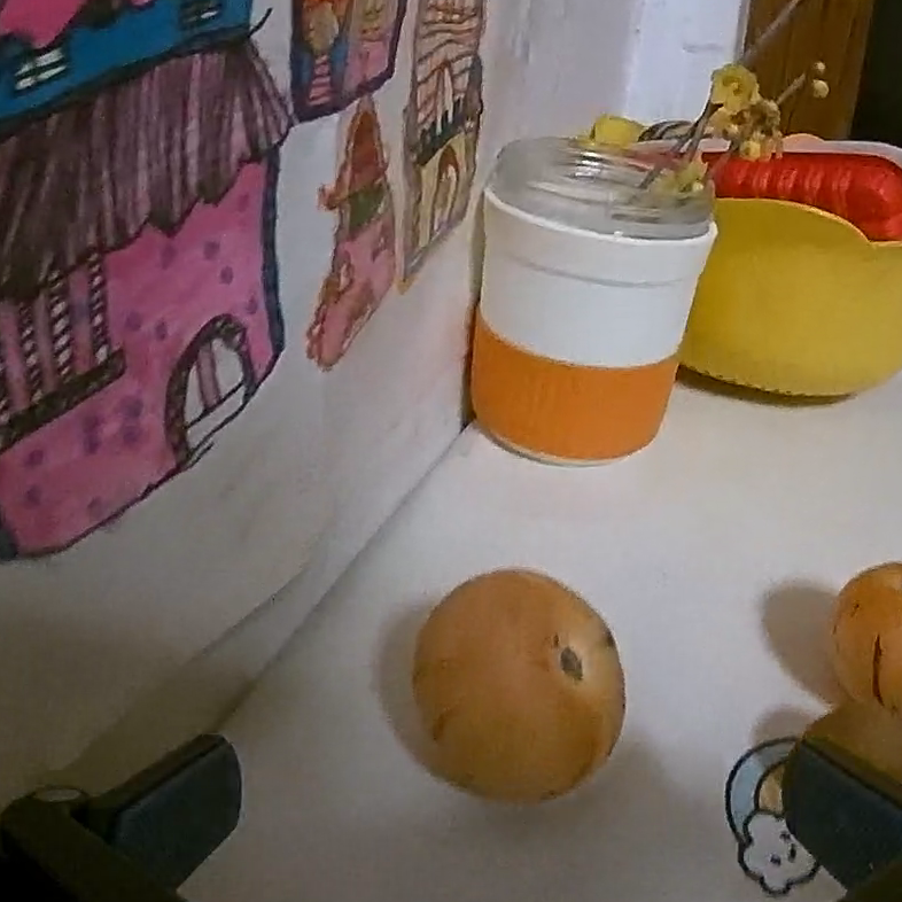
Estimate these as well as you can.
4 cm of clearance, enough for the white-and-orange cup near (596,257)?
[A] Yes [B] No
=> B
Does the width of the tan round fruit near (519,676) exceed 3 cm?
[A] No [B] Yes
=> B
